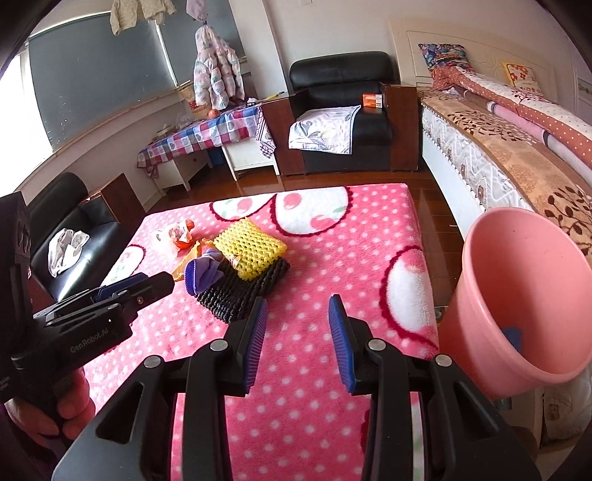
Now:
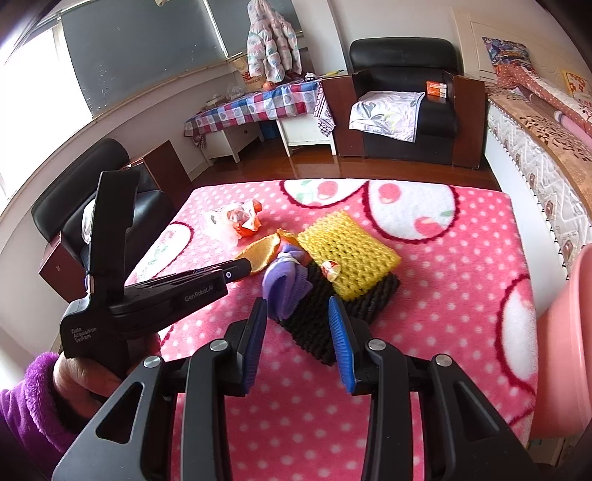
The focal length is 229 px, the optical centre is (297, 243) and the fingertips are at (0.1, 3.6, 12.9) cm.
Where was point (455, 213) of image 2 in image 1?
[347, 208]
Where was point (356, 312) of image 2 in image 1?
[251, 288]
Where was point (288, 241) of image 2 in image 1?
[209, 246]
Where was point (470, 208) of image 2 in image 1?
[362, 202]
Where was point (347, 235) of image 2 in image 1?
[248, 235]
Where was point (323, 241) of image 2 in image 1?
[230, 241]
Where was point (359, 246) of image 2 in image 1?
[255, 242]
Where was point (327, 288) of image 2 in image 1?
[234, 274]
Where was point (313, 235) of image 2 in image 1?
[224, 238]
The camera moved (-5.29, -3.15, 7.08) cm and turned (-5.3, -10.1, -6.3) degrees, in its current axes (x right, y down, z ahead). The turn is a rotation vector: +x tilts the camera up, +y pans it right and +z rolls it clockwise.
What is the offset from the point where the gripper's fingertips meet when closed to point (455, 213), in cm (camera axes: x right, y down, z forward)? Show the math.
Match in image 1: (347, 208)
Lens distortion: too large to triangulate
Depth by eye ≈ 21.6 cm
Right of the camera ≈ 18.2 cm
Down from the camera ≈ -3.5 cm
Offset = (right, down, depth) − fingertips = (18.2, -3.5, 21.6) − (0.1, 3.6, 12.9) = (18.1, -7.1, 8.7) cm
Would the fingertips close on that exact spot? no
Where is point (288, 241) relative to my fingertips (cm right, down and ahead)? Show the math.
Match in image 1: (209, 246)
Lens distortion: too large to triangulate
Depth by eye ≈ 23.6 cm
Right of the camera = (x − centre x) × depth / focal length = (288 − 297) × 23.6 / 229 = -0.9 cm
Down from the camera = (y − centre y) × depth / focal length = (241 − 243) × 23.6 / 229 = -0.2 cm
Offset = (right, down, depth) − fingertips = (-0.9, -0.2, 23.6) − (0.1, 3.6, 12.9) = (-1.0, -3.8, 10.7) cm
Would the fingertips close on that exact spot? no
